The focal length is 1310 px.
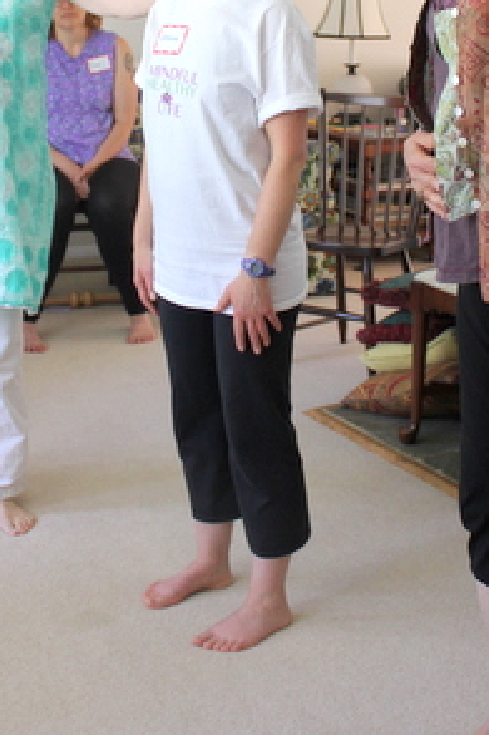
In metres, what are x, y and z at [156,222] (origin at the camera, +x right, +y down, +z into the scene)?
(-0.16, -0.27, 2.42)

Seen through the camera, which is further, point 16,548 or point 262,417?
point 16,548

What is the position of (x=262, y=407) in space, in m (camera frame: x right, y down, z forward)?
(0.03, 0.07, 2.37)

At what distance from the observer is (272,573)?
2.56m

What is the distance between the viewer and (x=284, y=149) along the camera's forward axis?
222 centimetres

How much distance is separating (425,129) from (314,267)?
269 centimetres

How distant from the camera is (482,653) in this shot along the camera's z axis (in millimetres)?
2544

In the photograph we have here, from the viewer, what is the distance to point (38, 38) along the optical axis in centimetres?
282

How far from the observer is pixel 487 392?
177cm

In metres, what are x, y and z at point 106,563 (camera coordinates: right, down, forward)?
(-0.30, 0.42, 2.93)

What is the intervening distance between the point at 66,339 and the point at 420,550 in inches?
82.9

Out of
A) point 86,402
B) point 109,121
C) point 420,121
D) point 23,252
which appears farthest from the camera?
point 109,121

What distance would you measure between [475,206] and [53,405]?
2549mm

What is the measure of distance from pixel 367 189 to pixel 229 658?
257 centimetres

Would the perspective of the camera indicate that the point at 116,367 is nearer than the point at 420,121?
No

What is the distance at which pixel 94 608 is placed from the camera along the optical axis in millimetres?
2729

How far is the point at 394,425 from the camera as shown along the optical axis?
3787mm

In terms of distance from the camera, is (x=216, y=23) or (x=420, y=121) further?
(x=216, y=23)

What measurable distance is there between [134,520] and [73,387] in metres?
1.12

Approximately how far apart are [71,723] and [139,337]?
2.49m

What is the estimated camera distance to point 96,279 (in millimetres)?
5785

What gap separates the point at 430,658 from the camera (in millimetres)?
2537

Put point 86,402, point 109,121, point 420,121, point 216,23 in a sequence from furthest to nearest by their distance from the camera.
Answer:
1. point 109,121
2. point 86,402
3. point 216,23
4. point 420,121
